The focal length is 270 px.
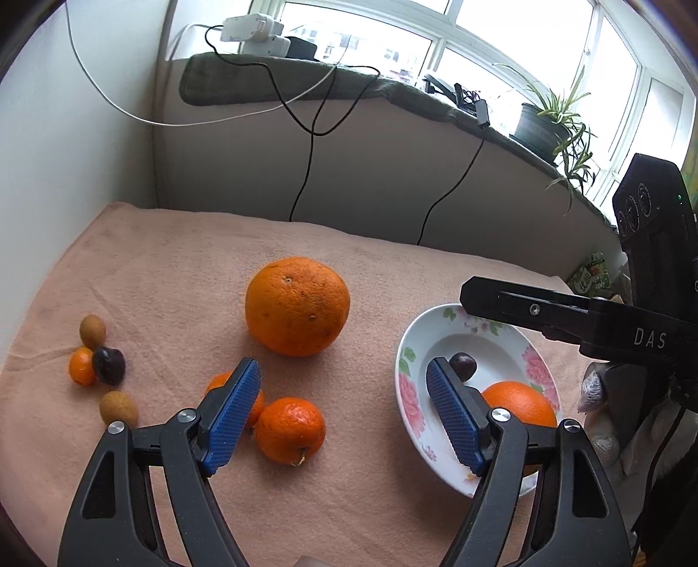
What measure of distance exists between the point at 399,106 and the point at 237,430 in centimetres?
42.2

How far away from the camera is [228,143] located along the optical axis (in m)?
0.34

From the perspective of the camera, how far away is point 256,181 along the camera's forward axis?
1.267 feet

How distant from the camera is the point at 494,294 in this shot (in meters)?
0.11

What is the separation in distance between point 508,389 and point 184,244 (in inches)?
12.15

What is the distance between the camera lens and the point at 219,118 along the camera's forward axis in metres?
0.31

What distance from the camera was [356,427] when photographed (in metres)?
0.17

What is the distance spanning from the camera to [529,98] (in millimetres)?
852

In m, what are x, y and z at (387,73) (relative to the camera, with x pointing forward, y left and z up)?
(0.863, -0.187, 0.932)

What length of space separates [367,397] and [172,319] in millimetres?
161

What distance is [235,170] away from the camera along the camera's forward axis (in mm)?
369

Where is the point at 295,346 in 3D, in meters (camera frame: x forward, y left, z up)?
(0.167, 0.031, -0.036)

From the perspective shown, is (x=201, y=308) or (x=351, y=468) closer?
(x=351, y=468)

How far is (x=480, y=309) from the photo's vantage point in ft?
0.37

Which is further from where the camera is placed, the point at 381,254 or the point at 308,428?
the point at 381,254

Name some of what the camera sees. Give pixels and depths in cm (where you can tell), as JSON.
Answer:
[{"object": "dark cherry", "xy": [108, 365]}, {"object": "big orange", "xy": [297, 319], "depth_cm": 16.2}, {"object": "potted plant", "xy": [554, 127]}, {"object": "kumquat", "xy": [80, 365]}, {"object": "floral plate", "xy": [493, 345], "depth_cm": 22.8}]

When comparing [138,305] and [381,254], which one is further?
[381,254]

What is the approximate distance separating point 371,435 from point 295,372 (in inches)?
2.76
